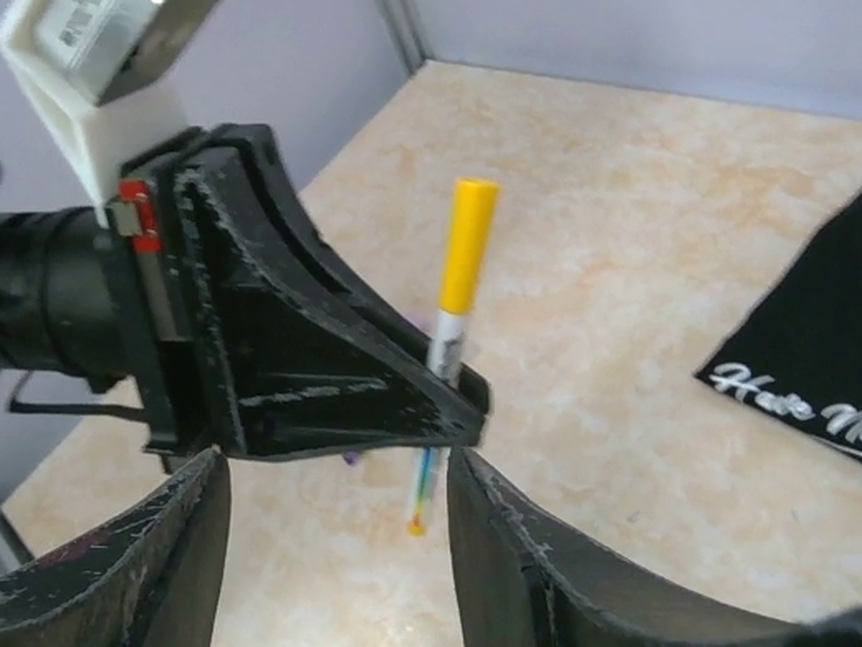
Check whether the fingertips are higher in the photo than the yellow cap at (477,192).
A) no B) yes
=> A
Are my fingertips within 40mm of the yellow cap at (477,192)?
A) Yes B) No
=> B
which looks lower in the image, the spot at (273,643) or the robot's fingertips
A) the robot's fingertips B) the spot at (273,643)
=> B
